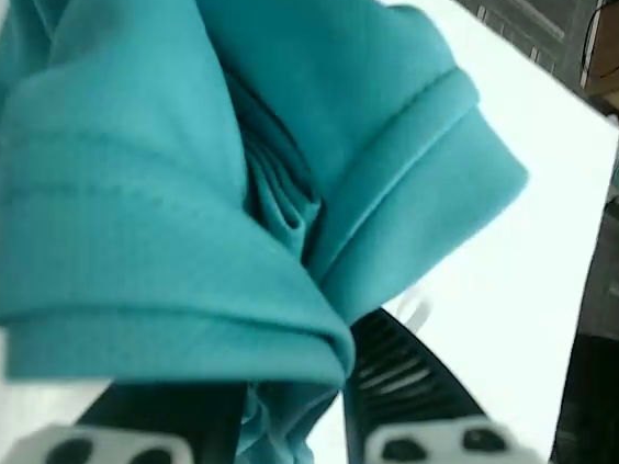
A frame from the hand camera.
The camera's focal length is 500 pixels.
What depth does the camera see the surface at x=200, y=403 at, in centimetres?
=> 8.8
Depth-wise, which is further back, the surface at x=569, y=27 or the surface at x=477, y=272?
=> surface at x=569, y=27
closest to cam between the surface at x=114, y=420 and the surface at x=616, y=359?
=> surface at x=114, y=420
